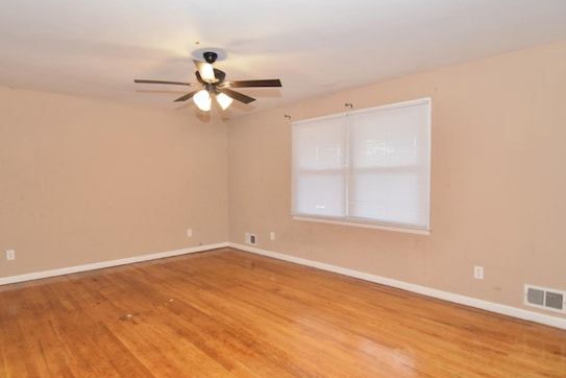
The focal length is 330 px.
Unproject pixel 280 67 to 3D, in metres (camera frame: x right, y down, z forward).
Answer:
(-0.03, -1.24, 3.44)

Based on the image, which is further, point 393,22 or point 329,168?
point 329,168

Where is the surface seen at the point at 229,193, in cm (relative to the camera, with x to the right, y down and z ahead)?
(-100, 9, 616)

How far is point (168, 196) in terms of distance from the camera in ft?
17.7

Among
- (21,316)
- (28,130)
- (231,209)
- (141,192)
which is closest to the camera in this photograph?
(21,316)

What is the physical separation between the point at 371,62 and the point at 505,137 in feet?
4.64

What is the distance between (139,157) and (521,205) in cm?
482

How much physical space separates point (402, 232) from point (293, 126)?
2150 millimetres

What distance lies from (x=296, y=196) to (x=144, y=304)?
2.52 meters

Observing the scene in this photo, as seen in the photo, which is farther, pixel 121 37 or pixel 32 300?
pixel 32 300

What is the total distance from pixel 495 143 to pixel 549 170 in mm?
478

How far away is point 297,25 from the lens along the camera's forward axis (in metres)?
2.55

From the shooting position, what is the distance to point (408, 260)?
3.83 metres

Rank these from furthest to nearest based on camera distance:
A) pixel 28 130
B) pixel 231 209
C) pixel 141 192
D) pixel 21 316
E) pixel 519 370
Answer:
1. pixel 231 209
2. pixel 141 192
3. pixel 28 130
4. pixel 21 316
5. pixel 519 370

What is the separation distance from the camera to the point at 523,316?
10.1 ft

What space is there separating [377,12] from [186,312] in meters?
2.99

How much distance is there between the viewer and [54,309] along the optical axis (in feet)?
10.3

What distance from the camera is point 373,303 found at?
343cm

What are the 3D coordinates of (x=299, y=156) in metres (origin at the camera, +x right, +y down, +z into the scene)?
(0.23, -0.48, 4.88)

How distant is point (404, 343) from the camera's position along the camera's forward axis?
261cm

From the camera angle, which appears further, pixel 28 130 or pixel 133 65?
pixel 28 130

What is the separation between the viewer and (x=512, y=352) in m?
2.49

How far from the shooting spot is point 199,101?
2.94m
